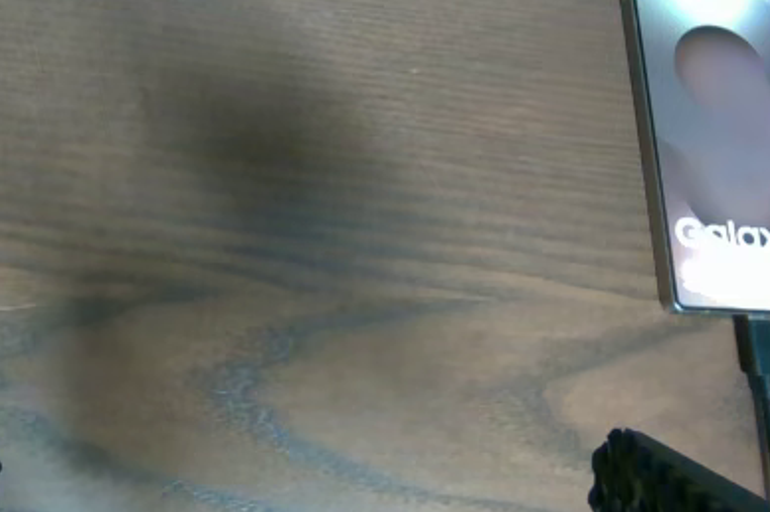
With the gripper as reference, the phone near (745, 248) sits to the right.
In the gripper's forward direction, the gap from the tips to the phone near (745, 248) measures 170 mm.
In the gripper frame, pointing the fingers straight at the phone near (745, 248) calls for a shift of 191 mm to the right and 49 mm down.
